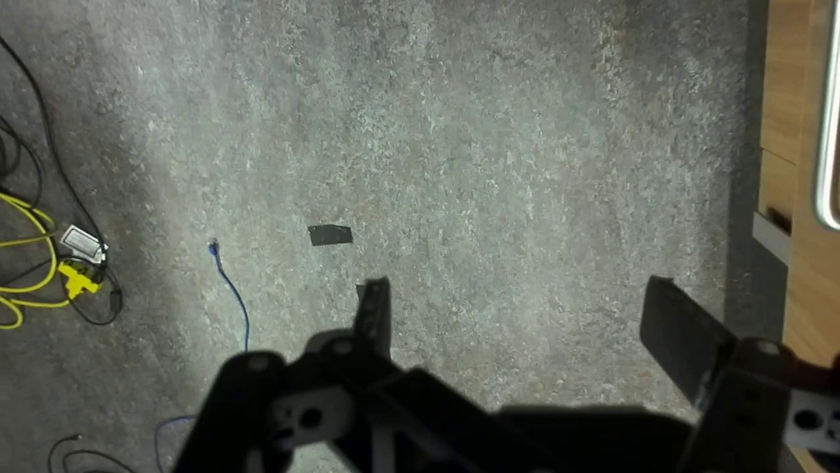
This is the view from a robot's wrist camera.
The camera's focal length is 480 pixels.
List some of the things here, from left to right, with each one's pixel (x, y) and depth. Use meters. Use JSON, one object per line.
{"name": "yellow extension cord", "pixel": [42, 222], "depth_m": 1.199}
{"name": "black tape piece", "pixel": [325, 234], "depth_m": 1.093}

